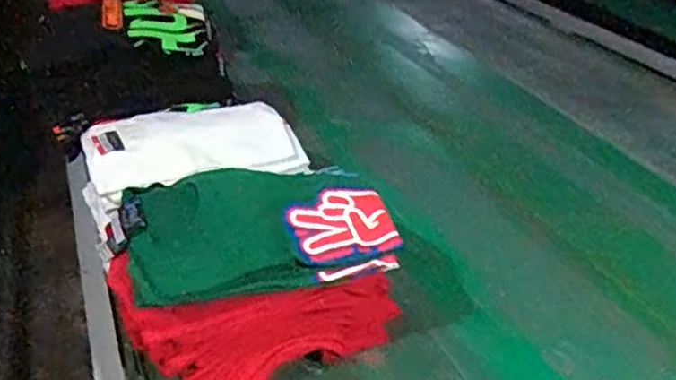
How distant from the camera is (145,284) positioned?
71.3cm

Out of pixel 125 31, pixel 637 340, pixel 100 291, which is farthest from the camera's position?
pixel 125 31

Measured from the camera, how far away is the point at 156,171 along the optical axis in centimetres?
99.6

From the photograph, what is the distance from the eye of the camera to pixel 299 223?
76.2 cm

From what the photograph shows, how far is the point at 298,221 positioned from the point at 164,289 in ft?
0.530

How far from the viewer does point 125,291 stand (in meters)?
0.721

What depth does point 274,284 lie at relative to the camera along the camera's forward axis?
74.3 cm

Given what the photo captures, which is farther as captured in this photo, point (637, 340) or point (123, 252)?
point (637, 340)

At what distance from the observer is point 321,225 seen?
2.513 ft

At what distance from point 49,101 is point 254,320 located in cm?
57.1

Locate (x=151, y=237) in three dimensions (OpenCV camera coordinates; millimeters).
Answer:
(-202, 52, 740)

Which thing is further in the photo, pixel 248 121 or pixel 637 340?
pixel 248 121

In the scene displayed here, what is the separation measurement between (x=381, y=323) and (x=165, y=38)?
61.8cm

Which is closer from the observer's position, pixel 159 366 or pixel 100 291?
pixel 159 366

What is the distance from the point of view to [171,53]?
1.174 metres

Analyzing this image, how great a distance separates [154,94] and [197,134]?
1.003 feet

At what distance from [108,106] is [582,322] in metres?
0.879

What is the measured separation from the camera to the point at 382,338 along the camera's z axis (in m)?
0.836

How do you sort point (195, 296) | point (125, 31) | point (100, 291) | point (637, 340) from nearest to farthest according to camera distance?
point (195, 296)
point (637, 340)
point (100, 291)
point (125, 31)

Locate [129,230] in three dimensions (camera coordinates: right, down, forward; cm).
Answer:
(-22.4, 4.4, 73.2)

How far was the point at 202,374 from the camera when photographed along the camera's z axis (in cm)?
76.4

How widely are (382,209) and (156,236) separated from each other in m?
0.259

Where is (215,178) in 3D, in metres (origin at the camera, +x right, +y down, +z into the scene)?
(-0.150, -0.014, 0.835)
